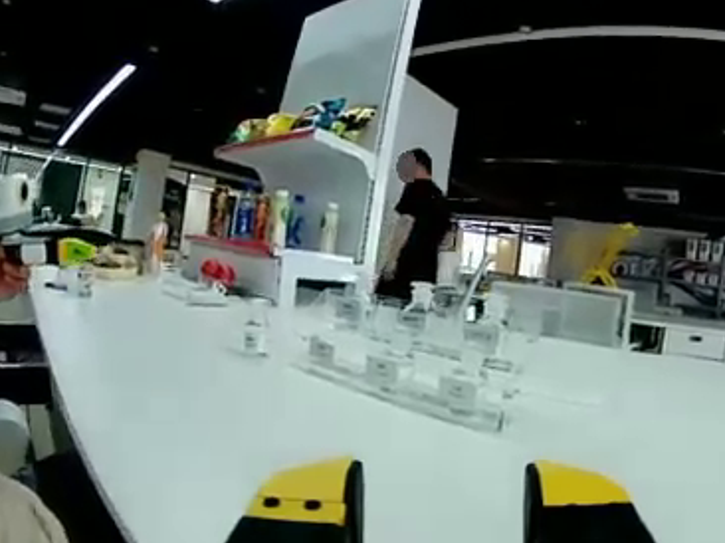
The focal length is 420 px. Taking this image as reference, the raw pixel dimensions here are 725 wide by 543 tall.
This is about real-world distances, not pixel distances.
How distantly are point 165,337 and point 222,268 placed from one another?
56.0 cm

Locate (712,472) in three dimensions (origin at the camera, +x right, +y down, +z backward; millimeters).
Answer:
(356, 224, -288)

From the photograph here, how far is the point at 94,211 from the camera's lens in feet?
19.50

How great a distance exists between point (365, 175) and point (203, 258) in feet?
2.19

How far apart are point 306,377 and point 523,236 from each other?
17.469ft

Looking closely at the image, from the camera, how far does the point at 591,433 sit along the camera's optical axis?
0.43 m

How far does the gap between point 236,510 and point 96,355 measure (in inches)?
15.30

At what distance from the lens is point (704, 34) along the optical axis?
172.6cm

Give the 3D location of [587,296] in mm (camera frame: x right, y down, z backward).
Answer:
(713, 83, -1195)

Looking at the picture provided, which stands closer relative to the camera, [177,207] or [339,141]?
[339,141]

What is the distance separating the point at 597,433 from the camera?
0.44 metres

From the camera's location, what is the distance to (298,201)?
162.1 centimetres

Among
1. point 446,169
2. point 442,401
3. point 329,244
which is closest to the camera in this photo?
point 442,401

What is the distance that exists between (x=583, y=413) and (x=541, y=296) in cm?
82.9

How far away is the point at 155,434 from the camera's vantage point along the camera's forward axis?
341mm

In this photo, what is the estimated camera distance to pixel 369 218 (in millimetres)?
1437

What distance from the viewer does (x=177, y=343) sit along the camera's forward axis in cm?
65.9

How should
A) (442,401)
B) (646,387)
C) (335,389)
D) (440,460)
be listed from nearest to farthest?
(440,460), (442,401), (335,389), (646,387)

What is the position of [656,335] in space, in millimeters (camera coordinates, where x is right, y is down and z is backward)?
(1739, 407, -2032)

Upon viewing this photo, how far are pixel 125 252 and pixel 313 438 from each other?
1.30 meters

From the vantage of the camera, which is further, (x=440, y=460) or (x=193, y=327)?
(x=193, y=327)

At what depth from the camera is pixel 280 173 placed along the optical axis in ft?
5.53

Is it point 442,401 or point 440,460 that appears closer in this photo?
point 440,460
